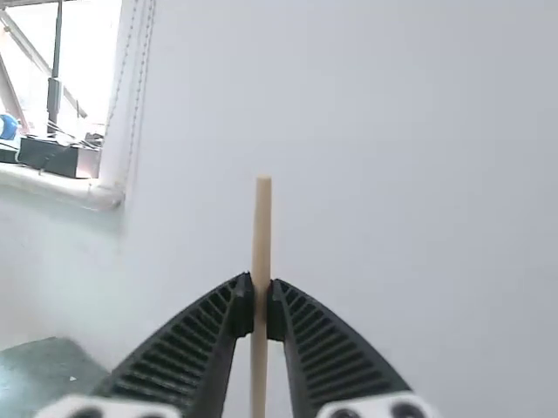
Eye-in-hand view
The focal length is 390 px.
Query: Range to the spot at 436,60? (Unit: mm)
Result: 363
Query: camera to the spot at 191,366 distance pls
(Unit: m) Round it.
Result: 0.09
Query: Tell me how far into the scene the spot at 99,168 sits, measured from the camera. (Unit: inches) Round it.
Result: 24
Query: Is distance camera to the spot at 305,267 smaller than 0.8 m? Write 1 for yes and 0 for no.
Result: 1
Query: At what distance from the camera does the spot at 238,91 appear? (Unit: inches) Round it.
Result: 19
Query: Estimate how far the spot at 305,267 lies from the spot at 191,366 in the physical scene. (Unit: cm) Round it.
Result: 35
